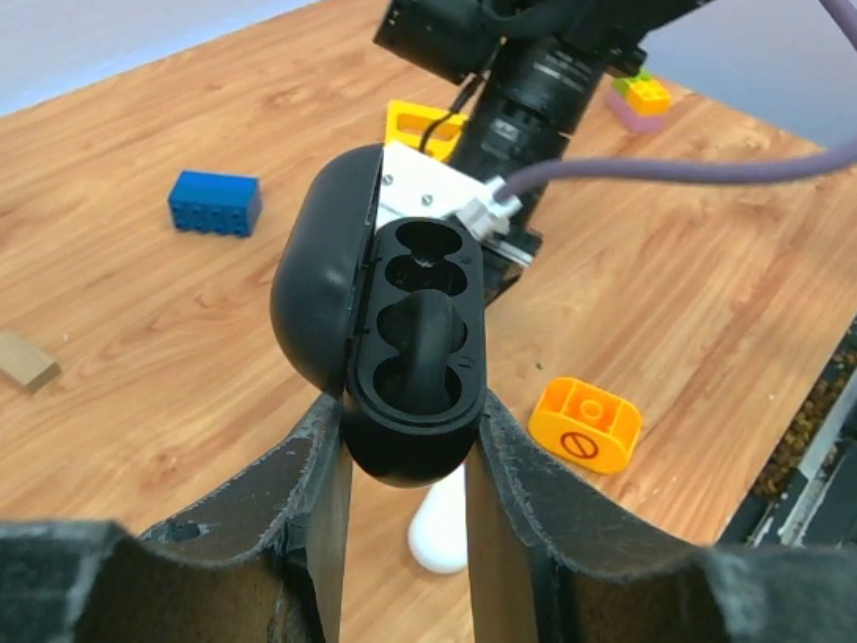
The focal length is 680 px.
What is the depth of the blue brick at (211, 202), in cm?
51.9
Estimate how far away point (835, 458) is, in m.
0.451
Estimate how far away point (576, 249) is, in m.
0.570
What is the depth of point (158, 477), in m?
0.406
